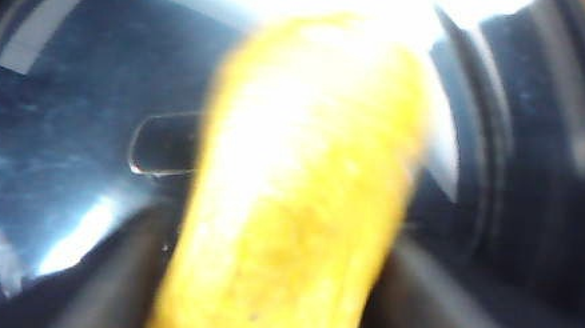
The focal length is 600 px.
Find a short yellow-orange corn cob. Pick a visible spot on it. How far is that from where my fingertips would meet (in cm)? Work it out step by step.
Where the fingertips would meet: pixel (273, 247), depth ~ 12.3 cm
Short yellow-orange corn cob: pixel (290, 224), depth ~ 10.1 cm
Forward = object depth - fingertip depth = 10.1 - 12.3 = -2.2 cm
Right of the fingertips ~ 0.3 cm
Down from the fingertips ~ -0.9 cm
Straight-line distance = sqrt(forward**2 + right**2 + down**2) = sqrt((-2.2)**2 + 0.3**2 + (-0.9)**2) = 2.4 cm
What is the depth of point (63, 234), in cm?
15.2
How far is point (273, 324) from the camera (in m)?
0.100
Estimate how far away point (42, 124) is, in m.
0.150
